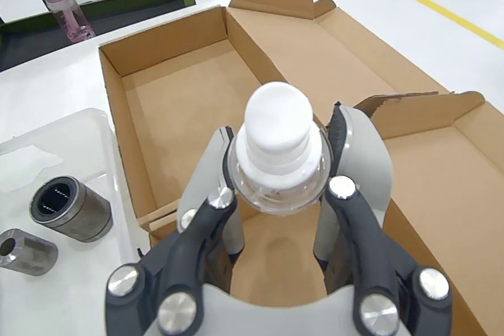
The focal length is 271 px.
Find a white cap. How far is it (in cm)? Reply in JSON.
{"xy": [280, 140], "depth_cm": 7.6}
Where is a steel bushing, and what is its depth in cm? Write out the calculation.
Location: (23, 251)
Edge pixels: (18, 272), (30, 233)
Size in pixels = √((30 − 18)² + (272 − 233)²) = 41 px
Actual size ≈ 4.0 cm
Depth = focal length × actual size ÷ size in pixels = 271 × 4.0 ÷ 41 = 26.4 cm
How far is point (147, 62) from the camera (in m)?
0.469
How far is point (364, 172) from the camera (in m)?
0.101
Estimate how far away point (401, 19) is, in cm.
168.1
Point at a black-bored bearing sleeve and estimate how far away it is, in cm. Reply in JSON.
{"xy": [71, 209], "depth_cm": 25.7}
